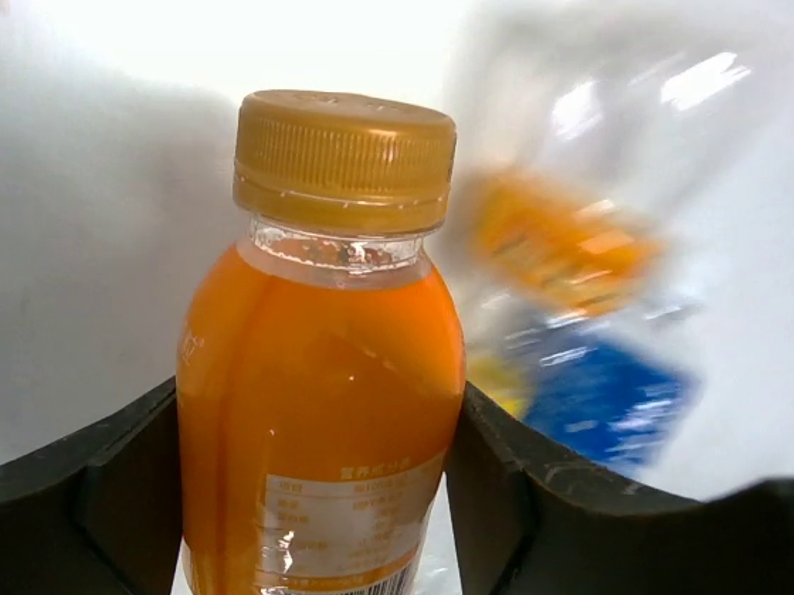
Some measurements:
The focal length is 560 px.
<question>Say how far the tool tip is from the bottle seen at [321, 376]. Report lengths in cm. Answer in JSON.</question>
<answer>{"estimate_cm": 6.0}</answer>
